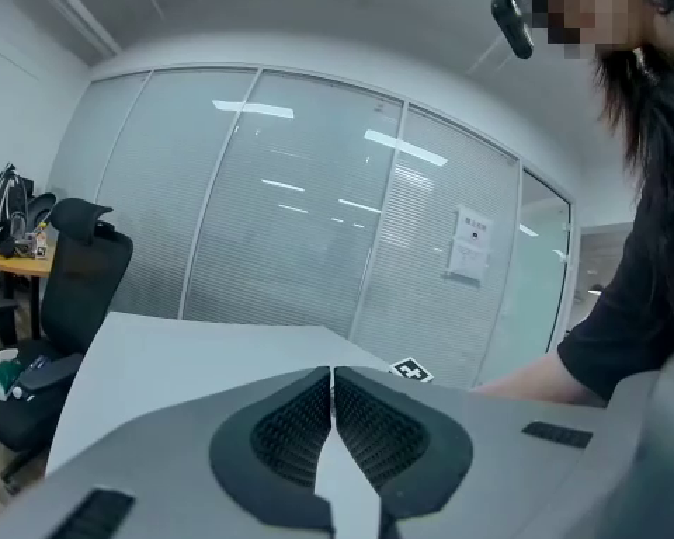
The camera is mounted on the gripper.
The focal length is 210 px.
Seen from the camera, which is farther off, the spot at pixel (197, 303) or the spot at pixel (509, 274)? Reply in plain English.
The farther one is the spot at pixel (509, 274).
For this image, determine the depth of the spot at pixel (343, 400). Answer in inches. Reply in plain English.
Looks like 4 in.
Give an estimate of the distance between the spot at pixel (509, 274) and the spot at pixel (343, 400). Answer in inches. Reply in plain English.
Looks like 72 in.
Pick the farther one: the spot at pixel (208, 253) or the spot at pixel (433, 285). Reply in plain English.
The spot at pixel (433, 285), I'd say.
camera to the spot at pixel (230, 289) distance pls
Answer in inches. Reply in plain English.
Roughly 46 in.
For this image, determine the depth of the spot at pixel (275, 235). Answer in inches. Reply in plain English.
It's about 46 in away.
